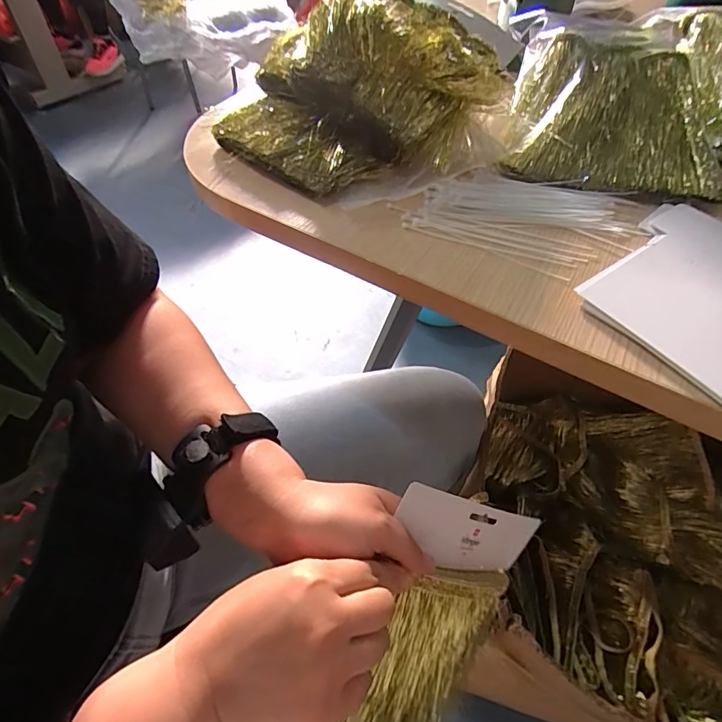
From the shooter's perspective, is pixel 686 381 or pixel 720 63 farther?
pixel 720 63

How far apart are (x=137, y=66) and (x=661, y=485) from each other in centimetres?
255.7

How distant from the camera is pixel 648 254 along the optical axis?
1.154 feet

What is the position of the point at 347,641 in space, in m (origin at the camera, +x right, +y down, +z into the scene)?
(-0.007, 0.146, 0.243)

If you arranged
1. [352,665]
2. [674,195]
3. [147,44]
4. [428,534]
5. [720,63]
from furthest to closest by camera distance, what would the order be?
[147,44], [720,63], [674,195], [428,534], [352,665]

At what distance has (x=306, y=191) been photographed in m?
0.41

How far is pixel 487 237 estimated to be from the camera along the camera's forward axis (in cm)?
37.5

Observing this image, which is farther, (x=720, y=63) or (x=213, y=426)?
(x=720, y=63)

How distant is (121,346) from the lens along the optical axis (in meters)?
0.35

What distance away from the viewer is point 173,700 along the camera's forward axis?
233 mm

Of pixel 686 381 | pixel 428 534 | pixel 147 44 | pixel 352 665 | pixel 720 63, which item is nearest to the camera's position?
pixel 352 665

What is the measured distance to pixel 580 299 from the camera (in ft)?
1.06

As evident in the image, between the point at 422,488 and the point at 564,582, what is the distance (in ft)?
1.31

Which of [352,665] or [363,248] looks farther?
[363,248]

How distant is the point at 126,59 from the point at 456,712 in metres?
2.64

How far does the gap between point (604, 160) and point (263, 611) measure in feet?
1.48

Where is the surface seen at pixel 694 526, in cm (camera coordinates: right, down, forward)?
(45.0, 22.1, 60.2)

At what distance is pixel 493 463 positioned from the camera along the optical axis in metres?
0.72

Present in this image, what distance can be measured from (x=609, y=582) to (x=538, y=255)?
1.436 ft

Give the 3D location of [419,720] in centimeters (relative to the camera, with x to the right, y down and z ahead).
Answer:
(4.6, 27.1, 35.3)

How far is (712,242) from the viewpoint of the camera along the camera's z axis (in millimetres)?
361

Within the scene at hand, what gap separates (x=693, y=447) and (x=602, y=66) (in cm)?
52.4

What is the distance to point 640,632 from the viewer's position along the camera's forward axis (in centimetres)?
52.0
